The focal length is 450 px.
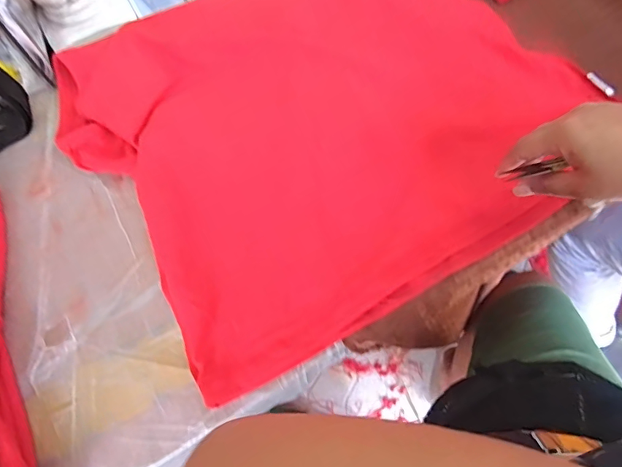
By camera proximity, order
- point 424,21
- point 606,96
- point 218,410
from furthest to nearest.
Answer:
1. point 424,21
2. point 606,96
3. point 218,410

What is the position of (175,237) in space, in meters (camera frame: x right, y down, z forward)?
(-0.137, 0.004, 0.458)

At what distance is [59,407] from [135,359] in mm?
79

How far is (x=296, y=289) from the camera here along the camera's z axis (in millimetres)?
429

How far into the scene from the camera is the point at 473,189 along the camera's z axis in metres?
0.436

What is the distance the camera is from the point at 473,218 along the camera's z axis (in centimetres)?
42.2

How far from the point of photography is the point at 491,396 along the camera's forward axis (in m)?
0.382

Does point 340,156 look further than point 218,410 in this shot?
Yes

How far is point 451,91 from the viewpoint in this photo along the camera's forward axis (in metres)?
0.487

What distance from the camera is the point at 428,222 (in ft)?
1.417

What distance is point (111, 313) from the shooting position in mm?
460

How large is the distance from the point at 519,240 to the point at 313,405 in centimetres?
71.0

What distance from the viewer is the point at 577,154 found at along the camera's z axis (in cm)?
31.0

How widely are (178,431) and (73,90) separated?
42.7 centimetres

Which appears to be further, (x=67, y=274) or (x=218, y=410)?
(x=67, y=274)

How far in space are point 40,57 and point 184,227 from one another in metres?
0.304

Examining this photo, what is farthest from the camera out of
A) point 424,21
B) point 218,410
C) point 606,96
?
point 424,21

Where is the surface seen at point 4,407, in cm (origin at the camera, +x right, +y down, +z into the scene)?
(-28.2, 16.0, 42.3)

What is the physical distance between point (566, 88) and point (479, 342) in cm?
34.0

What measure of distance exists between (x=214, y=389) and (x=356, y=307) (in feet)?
0.480

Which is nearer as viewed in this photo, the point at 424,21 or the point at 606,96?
the point at 606,96

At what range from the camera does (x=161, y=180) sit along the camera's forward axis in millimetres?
481

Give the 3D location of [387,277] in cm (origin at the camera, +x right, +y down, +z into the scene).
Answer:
(7.2, 4.1, 42.0)
